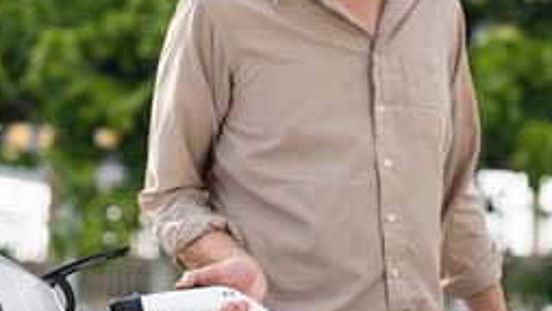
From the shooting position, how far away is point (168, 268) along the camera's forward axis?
702 cm

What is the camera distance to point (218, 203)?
2485 millimetres

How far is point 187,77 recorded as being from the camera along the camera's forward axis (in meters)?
2.45

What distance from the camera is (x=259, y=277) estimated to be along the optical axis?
7.32 feet

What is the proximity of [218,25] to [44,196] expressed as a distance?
4879 millimetres

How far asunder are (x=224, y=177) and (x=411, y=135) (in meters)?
0.26

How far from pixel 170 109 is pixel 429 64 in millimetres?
380

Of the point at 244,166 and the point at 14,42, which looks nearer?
the point at 244,166

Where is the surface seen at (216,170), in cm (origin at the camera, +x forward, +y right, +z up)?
(249, -8, -2)

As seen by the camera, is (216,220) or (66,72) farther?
(66,72)

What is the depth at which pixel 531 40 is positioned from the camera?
6676 mm

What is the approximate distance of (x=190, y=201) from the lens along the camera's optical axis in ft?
7.93

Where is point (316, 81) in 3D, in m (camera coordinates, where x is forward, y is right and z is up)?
(2.47, 0.05, 0.10)

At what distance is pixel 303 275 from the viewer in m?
2.40

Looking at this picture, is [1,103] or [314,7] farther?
[1,103]

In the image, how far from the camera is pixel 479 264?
106 inches

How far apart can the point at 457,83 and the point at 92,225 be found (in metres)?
4.36

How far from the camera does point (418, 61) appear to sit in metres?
2.54

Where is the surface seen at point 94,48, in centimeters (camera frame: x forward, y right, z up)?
(714, -71, 41)

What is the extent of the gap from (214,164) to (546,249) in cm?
427

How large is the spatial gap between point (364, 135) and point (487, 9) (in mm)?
4378
